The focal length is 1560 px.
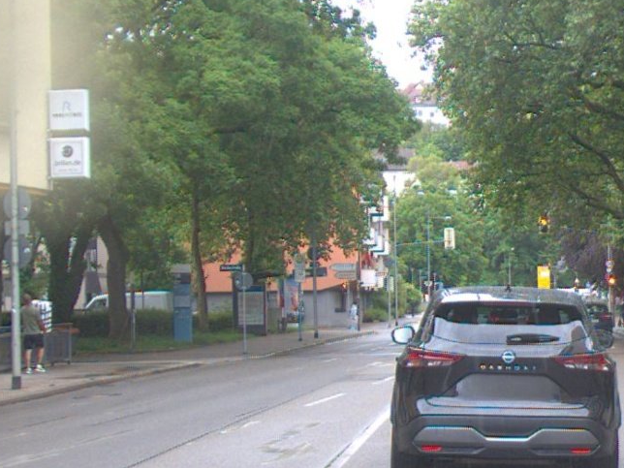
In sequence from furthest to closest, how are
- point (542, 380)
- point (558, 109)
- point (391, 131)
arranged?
point (558, 109), point (391, 131), point (542, 380)

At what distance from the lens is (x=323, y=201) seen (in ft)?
245

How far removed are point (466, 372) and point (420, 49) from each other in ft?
165

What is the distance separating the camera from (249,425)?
743 inches

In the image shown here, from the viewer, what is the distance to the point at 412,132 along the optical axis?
5237 centimetres

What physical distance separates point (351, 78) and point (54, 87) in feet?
52.7

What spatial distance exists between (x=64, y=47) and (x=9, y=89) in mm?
7584

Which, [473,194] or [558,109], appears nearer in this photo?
[558,109]

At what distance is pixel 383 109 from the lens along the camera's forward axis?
2011 inches

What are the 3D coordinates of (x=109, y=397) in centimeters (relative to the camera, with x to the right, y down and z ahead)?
(-338, 266, 2730)

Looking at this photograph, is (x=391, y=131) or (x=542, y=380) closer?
(x=542, y=380)

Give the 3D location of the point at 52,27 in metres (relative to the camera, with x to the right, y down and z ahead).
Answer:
(-5.53, -4.26, 35.36)

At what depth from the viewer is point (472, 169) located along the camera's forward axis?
78515mm

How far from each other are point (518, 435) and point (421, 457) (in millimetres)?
772

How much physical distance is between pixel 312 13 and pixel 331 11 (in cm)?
72

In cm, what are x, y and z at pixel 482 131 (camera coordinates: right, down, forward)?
(709, -409, 6529)

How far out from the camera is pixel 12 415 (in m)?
24.0

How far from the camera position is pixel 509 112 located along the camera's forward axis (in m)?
61.0

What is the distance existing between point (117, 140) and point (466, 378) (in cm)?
2981

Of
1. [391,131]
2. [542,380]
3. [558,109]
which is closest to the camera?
[542,380]

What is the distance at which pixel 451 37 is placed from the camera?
178ft

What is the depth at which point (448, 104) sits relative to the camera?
244 feet
